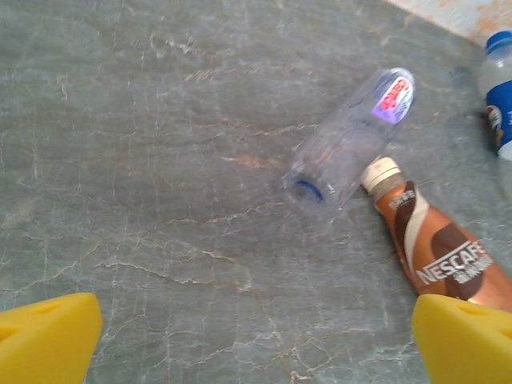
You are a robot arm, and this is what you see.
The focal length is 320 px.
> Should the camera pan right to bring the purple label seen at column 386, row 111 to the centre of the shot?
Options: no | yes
yes
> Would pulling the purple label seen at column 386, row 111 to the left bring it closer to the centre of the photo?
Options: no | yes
yes
